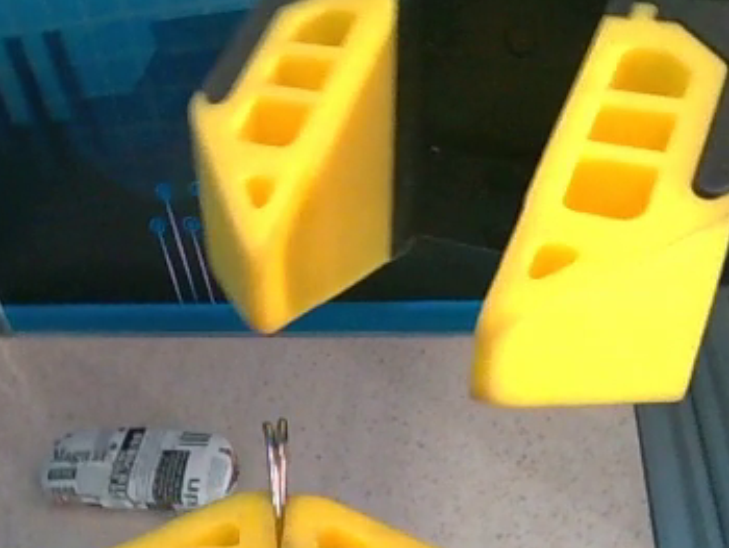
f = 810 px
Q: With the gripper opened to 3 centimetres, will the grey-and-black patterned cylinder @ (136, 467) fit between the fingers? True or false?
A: false
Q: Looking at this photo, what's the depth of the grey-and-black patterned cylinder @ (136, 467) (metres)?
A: 0.615 metres
